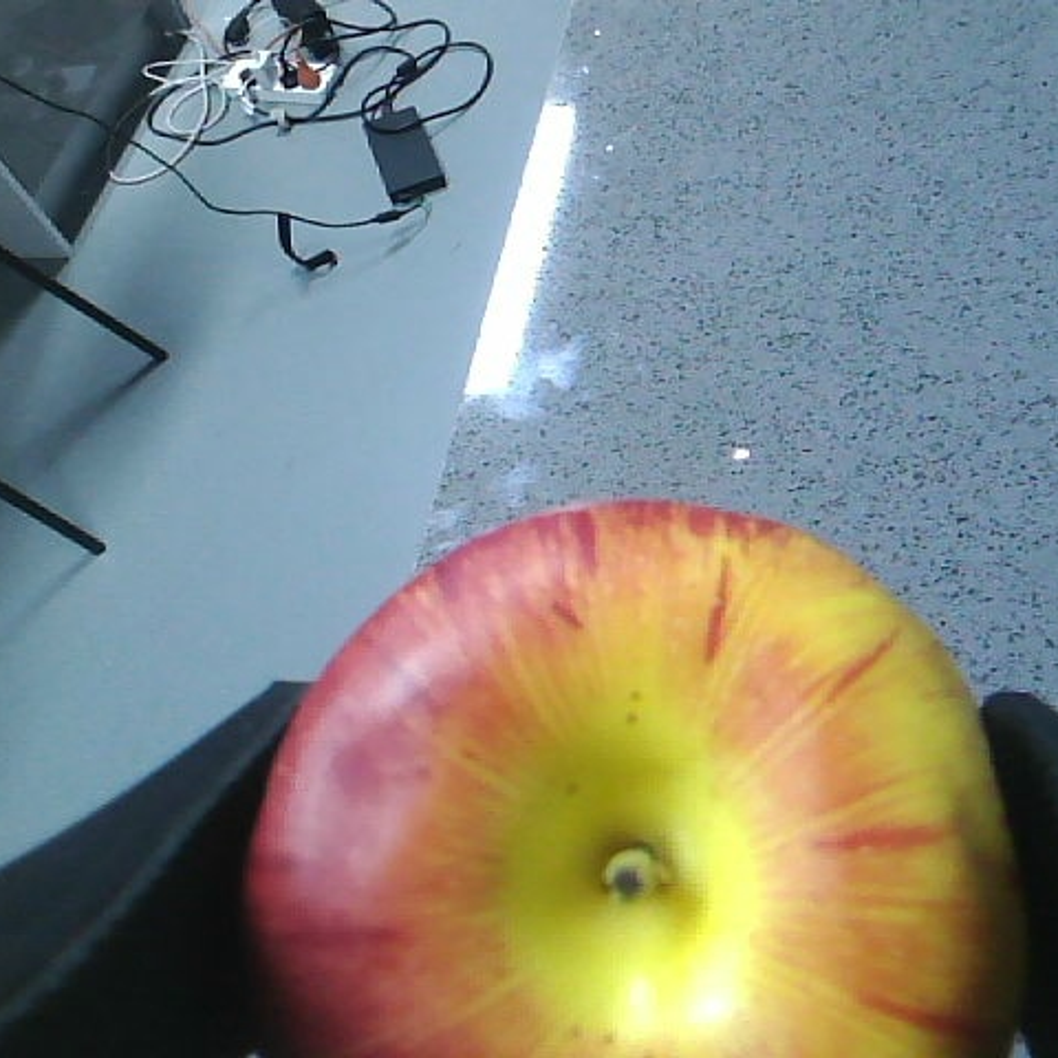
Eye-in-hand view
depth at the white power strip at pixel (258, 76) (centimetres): 205.6
